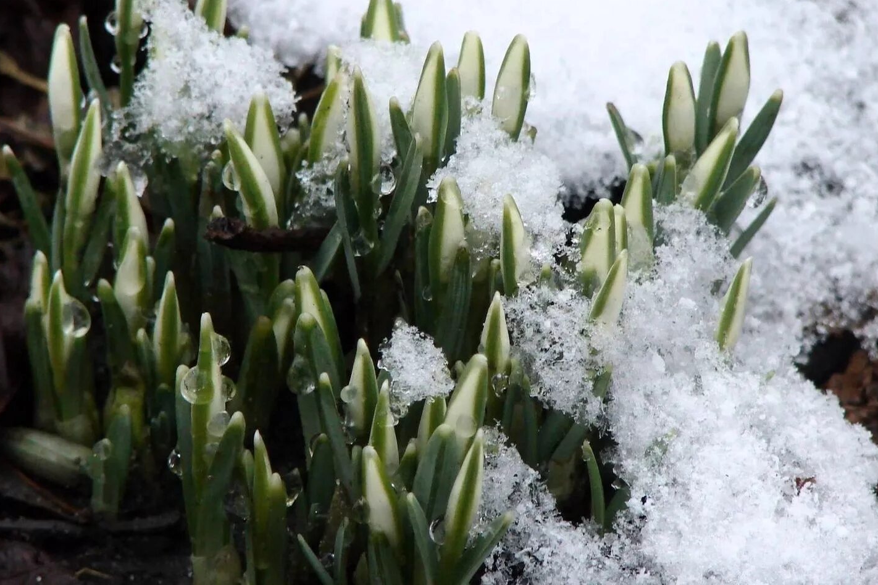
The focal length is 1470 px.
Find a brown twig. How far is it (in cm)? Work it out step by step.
Position in the image: (263, 237)
Edges: (205, 232), (323, 241)
Size in pixels = sqrt((323 - 205)^2 + (241 - 232)^2) = 118 px
Real size ≈ 2.1 cm
Distance = focal length * real size / size in pixels = 1470 * 2.1 / 118 = 26.2 cm
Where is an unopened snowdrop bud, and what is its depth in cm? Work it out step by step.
Position in the image: (80, 192)
Edges: (70, 286), (94, 101)
Size in pixels = sqrt((94 - 70)^2 + (286 - 101)^2) = 187 px
Real size ≈ 3.5 cm
Distance = focal length * real size / size in pixels = 1470 * 3.5 / 187 = 27.5 cm
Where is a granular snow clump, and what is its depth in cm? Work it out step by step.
Position in the image: (195, 86)
Edges: (114, 124), (268, 50)
Size in pixels = sqrt((268 - 114)^2 + (124 - 50)^2) = 171 px
Real size ≈ 3.3 cm
Distance = focal length * real size / size in pixels = 1470 * 3.3 / 171 = 28.4 cm
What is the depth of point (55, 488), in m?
0.29
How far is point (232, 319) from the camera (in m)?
0.29
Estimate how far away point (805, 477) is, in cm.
25.8
